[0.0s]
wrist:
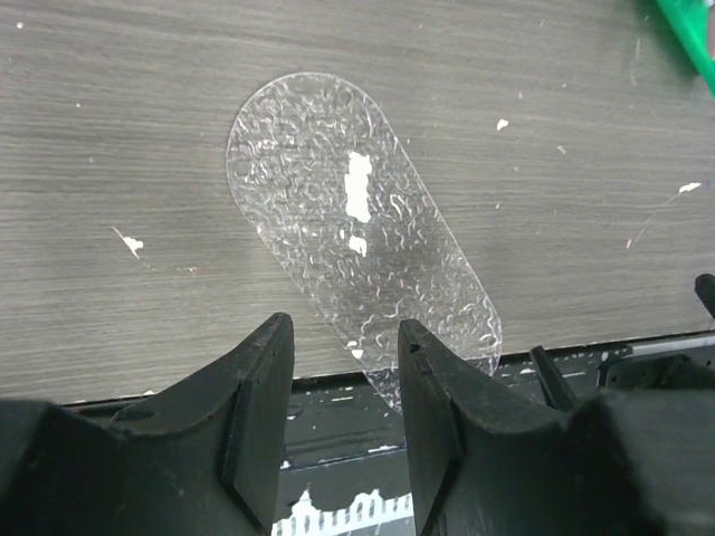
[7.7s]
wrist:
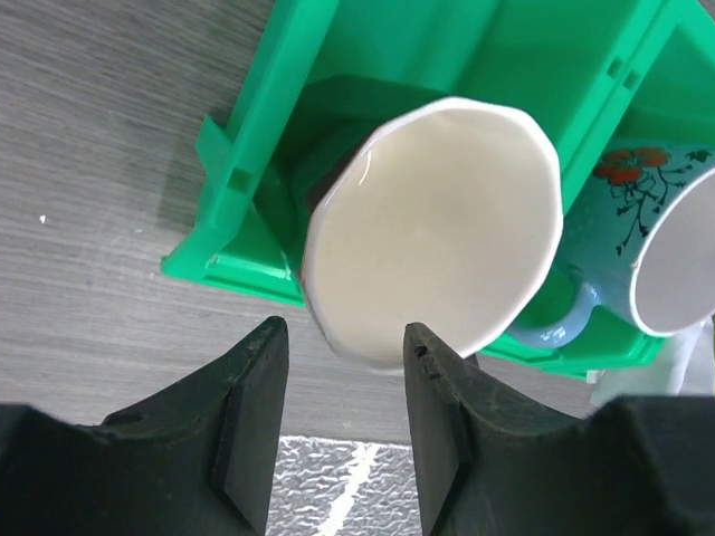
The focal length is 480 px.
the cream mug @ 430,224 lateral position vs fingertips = Right: 2.9 centimeters.
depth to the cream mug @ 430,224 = 16.2 centimeters.
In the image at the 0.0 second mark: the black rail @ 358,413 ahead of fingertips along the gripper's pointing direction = 7.4 centimeters.
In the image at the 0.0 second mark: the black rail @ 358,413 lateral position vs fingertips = Right: 0.8 centimeters.
